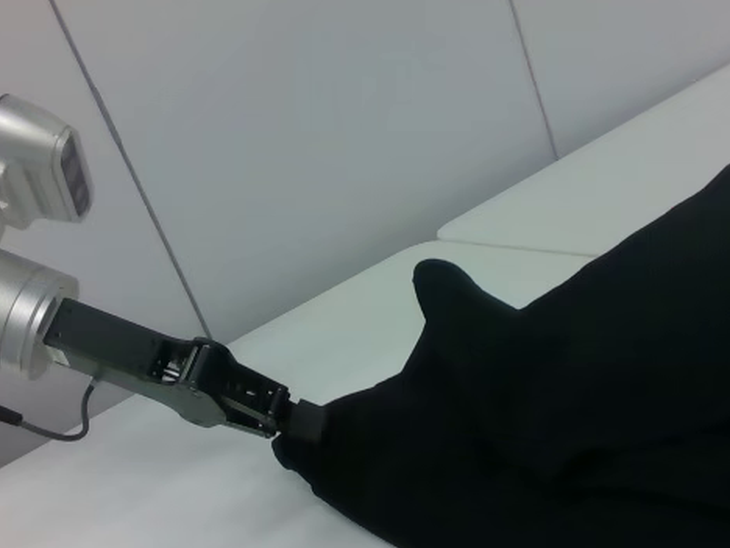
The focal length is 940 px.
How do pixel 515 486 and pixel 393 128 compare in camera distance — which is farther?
pixel 393 128

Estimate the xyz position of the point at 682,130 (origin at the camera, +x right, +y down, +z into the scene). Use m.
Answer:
(0.288, -0.130, 0.872)

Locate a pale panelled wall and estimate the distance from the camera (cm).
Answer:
[314, 102], 85.3 cm

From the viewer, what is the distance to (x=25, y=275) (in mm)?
446

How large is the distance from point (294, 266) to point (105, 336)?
43.0 cm

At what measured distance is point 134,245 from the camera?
80.5cm

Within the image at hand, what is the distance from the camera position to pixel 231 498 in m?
0.523

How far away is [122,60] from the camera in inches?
30.66

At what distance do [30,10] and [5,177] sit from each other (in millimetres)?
316

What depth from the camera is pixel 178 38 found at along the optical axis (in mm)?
795

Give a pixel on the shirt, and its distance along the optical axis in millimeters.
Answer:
(626, 445), 424 millimeters

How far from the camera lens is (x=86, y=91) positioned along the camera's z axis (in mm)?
770

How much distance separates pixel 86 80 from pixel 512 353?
0.448 m

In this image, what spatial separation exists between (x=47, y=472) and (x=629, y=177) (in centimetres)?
51.7

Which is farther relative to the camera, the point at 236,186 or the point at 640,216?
the point at 236,186

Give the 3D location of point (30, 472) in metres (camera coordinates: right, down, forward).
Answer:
(-0.242, 0.143, 0.680)

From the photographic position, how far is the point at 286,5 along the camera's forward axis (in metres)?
0.829

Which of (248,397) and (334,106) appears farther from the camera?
(334,106)

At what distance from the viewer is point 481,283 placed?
0.696m
